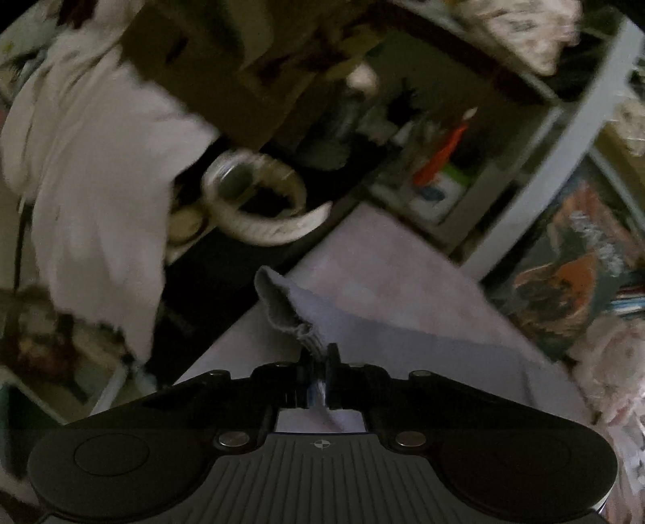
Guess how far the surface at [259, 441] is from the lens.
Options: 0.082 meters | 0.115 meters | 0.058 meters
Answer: 0.058 meters
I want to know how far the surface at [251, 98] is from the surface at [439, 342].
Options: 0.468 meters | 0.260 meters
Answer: 0.260 meters
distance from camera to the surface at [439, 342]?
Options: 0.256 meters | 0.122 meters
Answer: 0.256 meters
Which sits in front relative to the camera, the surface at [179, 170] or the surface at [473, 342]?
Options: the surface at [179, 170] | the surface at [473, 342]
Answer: the surface at [179, 170]
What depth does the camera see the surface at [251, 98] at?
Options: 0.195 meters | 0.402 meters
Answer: 0.195 meters
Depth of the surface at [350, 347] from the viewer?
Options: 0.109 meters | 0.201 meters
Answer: 0.201 meters
